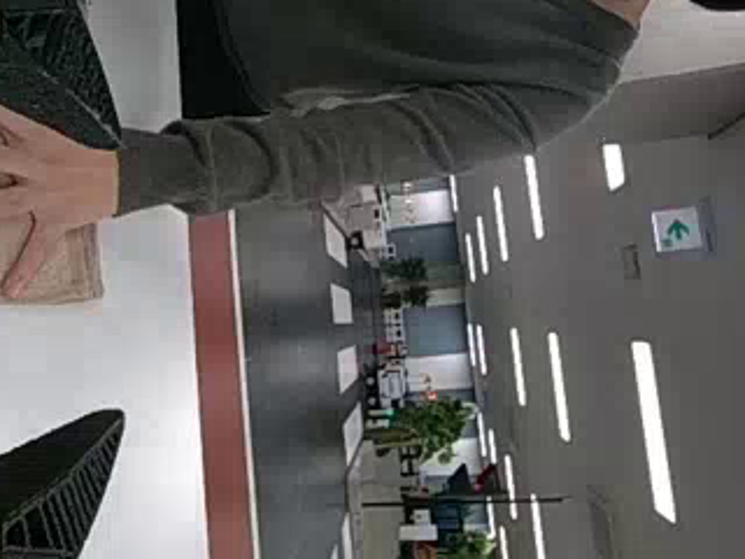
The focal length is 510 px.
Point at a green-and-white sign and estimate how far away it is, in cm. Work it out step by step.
Location: (680, 231)
Endpoints: (678, 209), (680, 251)
Span in the image = √((680 − 678)² + (251 − 209)²) = 42 px
Actual span ≈ 23.1 cm
Depth = focal length × actual span ÷ span in the image = 510 × 23.1 ÷ 42 = 280.5 cm
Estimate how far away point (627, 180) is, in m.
3.68
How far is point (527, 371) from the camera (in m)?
7.86
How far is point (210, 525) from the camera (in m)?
2.43
